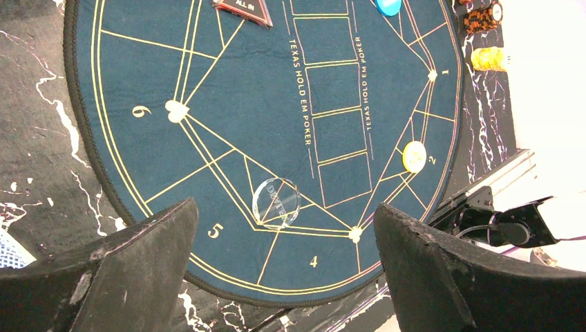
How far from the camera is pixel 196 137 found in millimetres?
319

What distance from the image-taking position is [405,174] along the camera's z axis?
48.1 cm

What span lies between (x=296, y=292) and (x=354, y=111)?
0.260 meters

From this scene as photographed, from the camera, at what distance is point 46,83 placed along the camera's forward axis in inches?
10.19

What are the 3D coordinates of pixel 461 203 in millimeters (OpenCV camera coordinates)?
(335, 65, 569)

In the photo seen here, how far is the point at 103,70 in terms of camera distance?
273 millimetres

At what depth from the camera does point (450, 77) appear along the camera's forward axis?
51.5 centimetres

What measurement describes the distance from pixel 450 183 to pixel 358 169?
23.2 centimetres

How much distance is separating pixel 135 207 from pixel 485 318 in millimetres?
302

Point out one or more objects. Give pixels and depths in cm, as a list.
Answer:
- mat (262, 104): 35.2 cm

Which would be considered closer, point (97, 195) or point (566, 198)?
point (97, 195)

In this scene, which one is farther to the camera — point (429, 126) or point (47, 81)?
point (429, 126)

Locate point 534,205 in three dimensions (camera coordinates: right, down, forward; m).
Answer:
(0.375, 0.055, 0.448)

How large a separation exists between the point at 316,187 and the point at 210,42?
8.51 inches

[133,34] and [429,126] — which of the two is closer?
[133,34]

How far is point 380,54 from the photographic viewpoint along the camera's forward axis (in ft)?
1.429

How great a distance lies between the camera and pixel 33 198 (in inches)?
10.25

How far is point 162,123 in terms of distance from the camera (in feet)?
0.989
